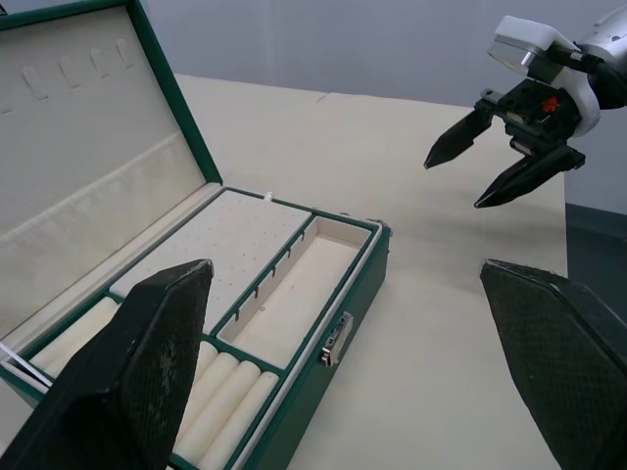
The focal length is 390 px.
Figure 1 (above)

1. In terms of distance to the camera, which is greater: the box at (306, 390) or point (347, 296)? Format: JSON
{"result": "point (347, 296)"}
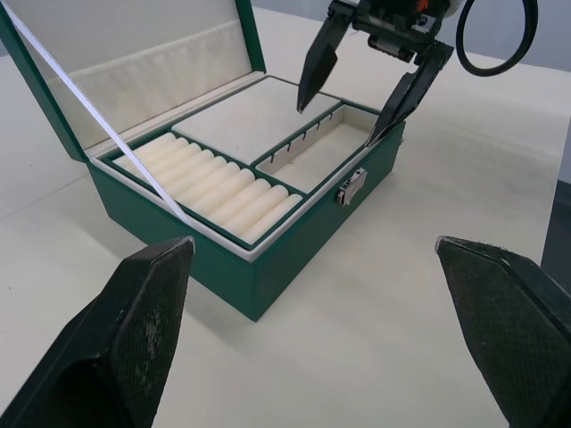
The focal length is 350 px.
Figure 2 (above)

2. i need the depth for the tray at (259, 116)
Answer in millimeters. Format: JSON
{"result_mm": 328}
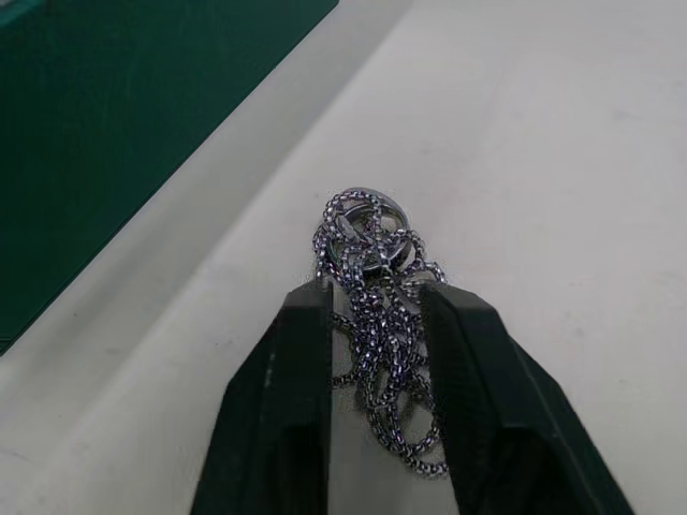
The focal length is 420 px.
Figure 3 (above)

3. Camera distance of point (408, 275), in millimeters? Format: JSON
{"result_mm": 112}
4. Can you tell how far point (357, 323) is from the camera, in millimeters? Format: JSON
{"result_mm": 104}
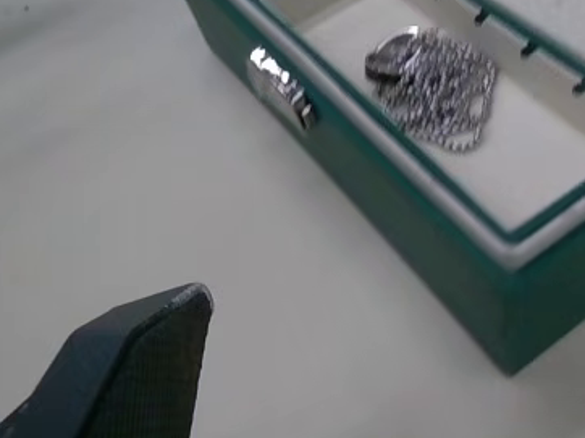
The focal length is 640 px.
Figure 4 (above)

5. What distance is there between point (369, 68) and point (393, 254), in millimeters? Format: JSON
{"result_mm": 66}
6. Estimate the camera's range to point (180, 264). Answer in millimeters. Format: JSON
{"result_mm": 255}
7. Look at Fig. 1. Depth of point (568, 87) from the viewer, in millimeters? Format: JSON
{"result_mm": 277}
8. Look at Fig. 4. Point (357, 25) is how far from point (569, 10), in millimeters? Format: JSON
{"result_mm": 76}
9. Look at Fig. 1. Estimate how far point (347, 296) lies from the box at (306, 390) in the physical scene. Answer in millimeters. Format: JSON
{"result_mm": 67}
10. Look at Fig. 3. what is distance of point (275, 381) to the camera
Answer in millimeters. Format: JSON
{"result_mm": 65}
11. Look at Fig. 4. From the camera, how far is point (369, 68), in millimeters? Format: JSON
{"result_mm": 212}
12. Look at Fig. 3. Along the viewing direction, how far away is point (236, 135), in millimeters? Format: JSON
{"result_mm": 138}
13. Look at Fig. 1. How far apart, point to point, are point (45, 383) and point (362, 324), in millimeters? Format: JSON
{"result_mm": 215}
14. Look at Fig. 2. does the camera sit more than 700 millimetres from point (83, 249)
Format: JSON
{"result": false}
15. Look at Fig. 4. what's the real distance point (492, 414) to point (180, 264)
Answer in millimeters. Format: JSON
{"result_mm": 133}
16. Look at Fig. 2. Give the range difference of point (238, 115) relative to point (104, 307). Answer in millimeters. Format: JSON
{"result_mm": 266}
